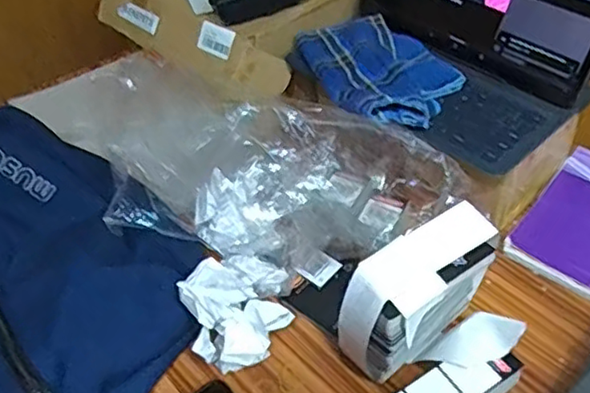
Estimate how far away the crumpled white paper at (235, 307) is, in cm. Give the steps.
Edge pixels: (235, 256), (235, 371)
Real size ≈ 9.2 cm
Size in the image = 371 - 256 = 115 px
Focal length ≈ 620 px
Depth = focal length * real size / size in the image = 620 * 9.2 / 115 = 49.6 cm
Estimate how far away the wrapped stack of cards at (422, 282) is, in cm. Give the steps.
Edge pixels: (480, 212), (346, 356)
Real size ≈ 15.5 cm
Size in the image = sqrt((480 - 346)^2 + (356 - 212)^2) = 197 px
Depth = focal length * real size / size in the image = 620 * 15.5 / 197 = 48.8 cm
